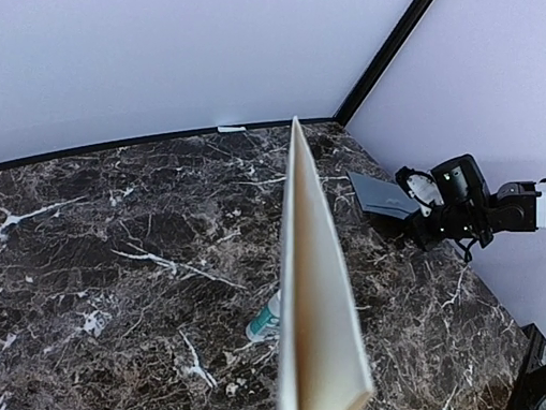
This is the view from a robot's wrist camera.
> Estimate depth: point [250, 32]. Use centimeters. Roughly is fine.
about 55 centimeters
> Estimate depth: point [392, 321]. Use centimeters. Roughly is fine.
about 51 centimeters
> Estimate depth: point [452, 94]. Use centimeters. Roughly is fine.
about 76 centimeters
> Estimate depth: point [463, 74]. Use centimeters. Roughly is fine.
about 72 centimeters
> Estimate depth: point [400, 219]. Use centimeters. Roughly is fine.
about 72 centimeters
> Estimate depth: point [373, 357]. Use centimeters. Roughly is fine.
about 45 centimeters
